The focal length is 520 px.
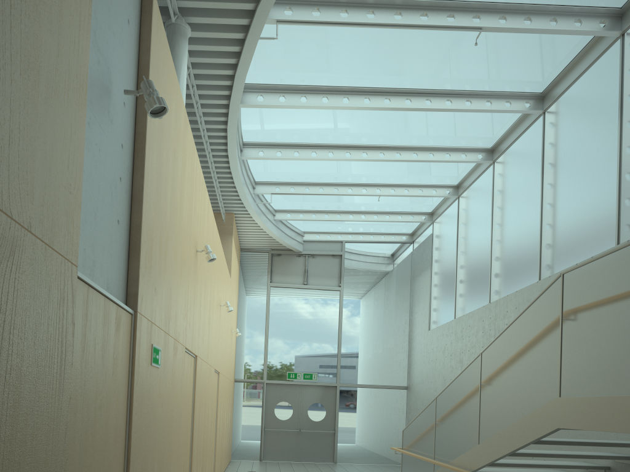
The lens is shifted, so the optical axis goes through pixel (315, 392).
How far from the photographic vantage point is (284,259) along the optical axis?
14.2 meters

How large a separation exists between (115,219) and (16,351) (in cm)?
153

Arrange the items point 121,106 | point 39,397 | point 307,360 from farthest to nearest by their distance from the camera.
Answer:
point 307,360 > point 121,106 > point 39,397

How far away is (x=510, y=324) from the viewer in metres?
5.07

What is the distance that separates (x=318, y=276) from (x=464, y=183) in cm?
477

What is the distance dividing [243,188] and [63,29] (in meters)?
7.98

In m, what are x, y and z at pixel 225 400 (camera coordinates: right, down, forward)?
(-1.87, 0.17, 10.90)

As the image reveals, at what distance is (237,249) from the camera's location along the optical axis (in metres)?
12.6

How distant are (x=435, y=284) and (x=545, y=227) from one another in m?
4.92

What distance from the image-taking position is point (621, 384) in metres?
3.46

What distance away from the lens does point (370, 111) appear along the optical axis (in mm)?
7988

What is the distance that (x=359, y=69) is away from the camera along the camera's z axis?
6914 millimetres

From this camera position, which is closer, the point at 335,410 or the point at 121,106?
the point at 121,106

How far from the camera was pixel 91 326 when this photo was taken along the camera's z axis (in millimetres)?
2512

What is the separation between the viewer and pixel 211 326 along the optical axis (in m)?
7.56

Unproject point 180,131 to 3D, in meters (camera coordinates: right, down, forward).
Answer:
(-1.15, -2.23, 4.46)

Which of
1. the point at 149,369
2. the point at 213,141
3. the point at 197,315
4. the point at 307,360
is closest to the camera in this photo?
the point at 149,369

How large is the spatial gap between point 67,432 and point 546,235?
287 inches

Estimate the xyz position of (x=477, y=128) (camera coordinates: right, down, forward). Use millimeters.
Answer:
(2673, -4350, 8617)

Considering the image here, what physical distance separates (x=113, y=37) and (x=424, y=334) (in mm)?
10929

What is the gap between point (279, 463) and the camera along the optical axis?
13508 millimetres

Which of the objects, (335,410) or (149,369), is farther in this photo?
(335,410)

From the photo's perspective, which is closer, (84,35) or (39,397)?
(39,397)
